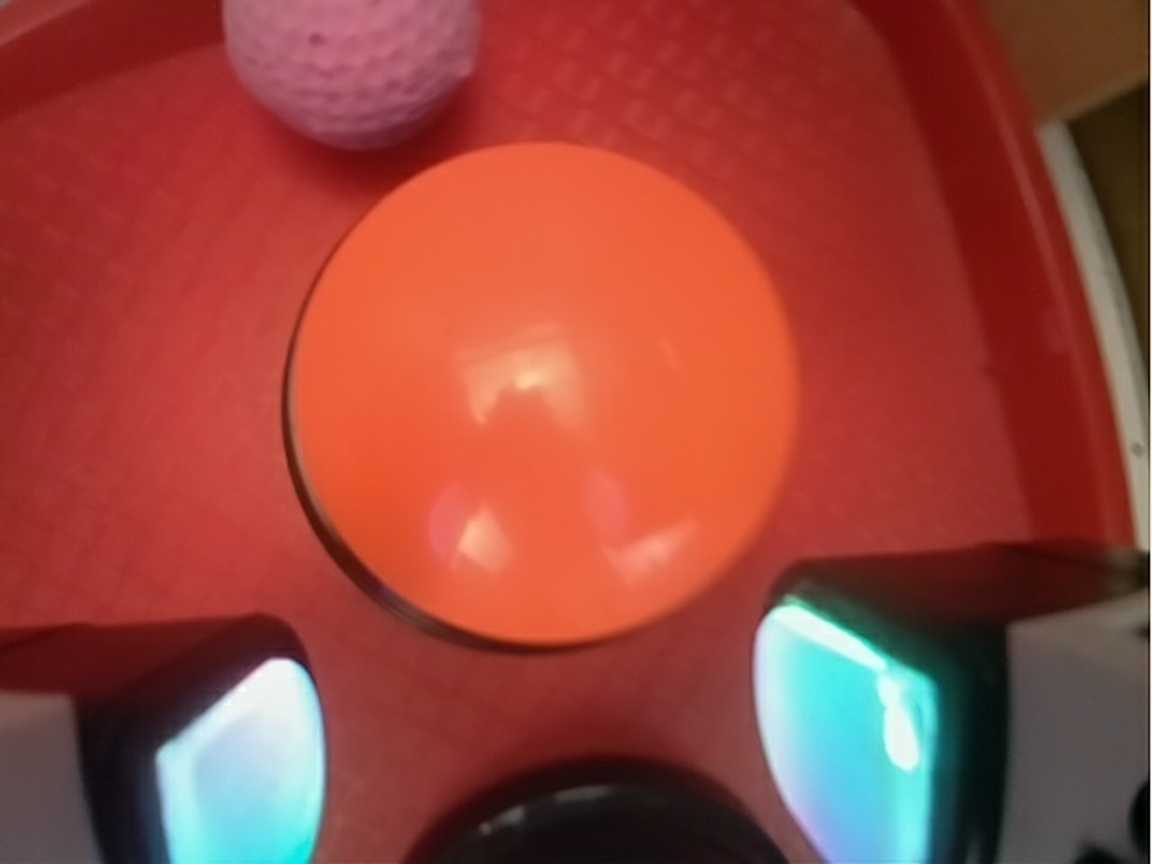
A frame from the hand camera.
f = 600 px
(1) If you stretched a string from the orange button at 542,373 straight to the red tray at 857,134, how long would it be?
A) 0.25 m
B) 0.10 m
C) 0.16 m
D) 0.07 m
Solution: B
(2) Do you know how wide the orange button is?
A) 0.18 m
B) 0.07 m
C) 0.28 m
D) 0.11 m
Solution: B
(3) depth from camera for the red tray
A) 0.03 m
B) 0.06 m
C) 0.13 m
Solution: C
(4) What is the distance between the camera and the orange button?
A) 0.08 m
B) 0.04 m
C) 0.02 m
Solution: A
